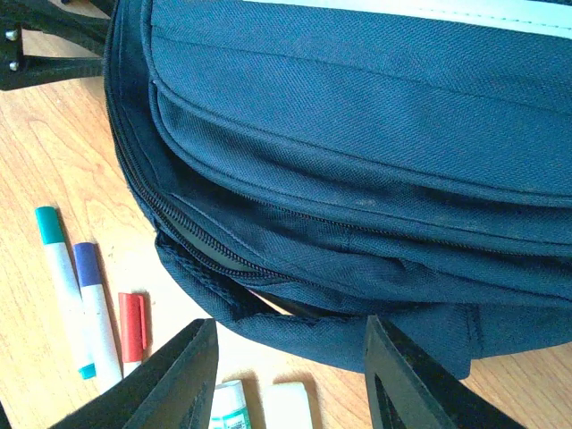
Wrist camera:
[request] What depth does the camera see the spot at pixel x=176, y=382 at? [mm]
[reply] Roughly 67mm.
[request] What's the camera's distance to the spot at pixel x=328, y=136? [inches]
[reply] It's 4.9in away.
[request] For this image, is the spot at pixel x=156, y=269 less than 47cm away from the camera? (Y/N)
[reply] Y
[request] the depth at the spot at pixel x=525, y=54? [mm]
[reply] Its depth is about 110mm.
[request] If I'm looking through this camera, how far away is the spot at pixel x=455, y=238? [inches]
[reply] 4.6in from the camera.
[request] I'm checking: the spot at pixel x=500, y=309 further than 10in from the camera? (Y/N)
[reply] N
